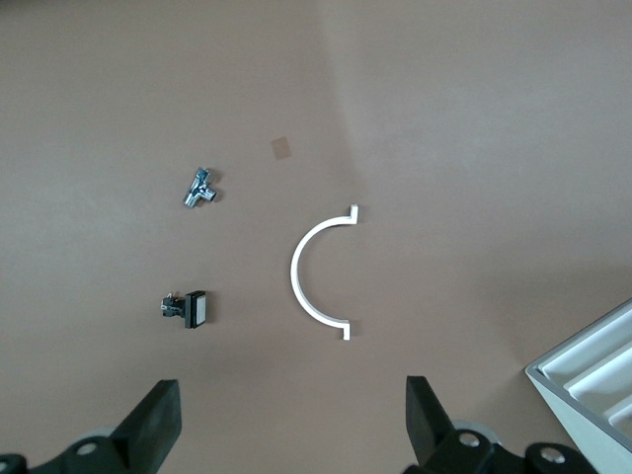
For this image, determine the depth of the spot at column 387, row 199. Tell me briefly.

Approximately 566 mm.

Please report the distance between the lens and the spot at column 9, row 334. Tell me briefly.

The depth is 586 mm.

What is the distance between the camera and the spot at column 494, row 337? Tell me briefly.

It's 579 mm away.

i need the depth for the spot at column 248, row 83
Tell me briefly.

I'd estimate 556 mm.

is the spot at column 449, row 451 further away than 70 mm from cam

yes

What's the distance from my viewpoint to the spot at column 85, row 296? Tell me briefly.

That's 581 mm.

